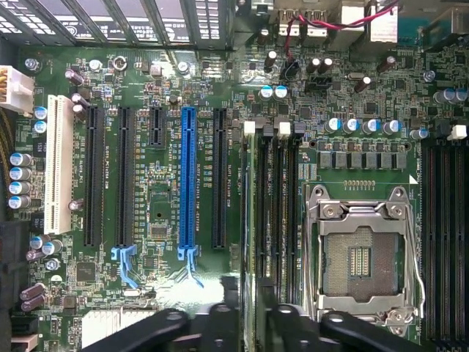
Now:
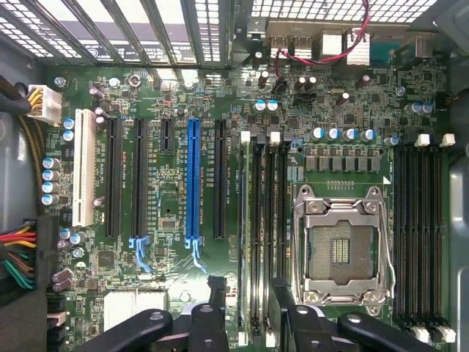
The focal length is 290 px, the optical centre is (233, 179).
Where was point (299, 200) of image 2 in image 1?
[312, 203]
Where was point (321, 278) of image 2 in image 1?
[337, 294]
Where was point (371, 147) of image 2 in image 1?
[396, 141]
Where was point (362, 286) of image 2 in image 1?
[385, 303]
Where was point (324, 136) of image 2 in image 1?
[341, 128]
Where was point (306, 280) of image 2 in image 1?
[320, 296]
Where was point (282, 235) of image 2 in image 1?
[292, 243]
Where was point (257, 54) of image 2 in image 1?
[263, 32]
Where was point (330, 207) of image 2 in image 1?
[348, 211]
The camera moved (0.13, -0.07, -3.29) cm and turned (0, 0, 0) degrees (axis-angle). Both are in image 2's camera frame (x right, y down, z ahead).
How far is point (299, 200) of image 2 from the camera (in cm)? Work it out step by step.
Same point in image 1: (312, 203)
Lens distortion: small
Corrected for the turn = (312, 203) rotated by (0, 0, 0) degrees = (312, 203)
Disparity in x = 312 − 299 = 13 px
Pixels from centre = 312 − 233 = 79 px
Depth = (focal length × move right − pixels from centre × move ahead) ÷ disparity = (290 × 0.13 − 79 × (-3.29)) ÷ 13 = (37.7 − (-259.91)) ÷ 13 = 297.61 ÷ 13 = 22.9 cm
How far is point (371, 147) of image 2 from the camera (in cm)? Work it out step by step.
Same point in image 1: (396, 141)
Lens distortion: small
Corrected for the turn = (396, 141) rotated by (0, 0, 0) degrees = (396, 141)
Disparity in x = 396 − 371 = 25 px
Pixels from centre = 396 − 233 = 163 px
Depth = (focal length × move right − pixels from centre × move ahead) ÷ disparity = (290 × 0.13 − 163 × (-3.29)) ÷ 25 = (37.7 − (-536.27)) ÷ 25 = 573.97 ÷ 25 = 23.0 cm
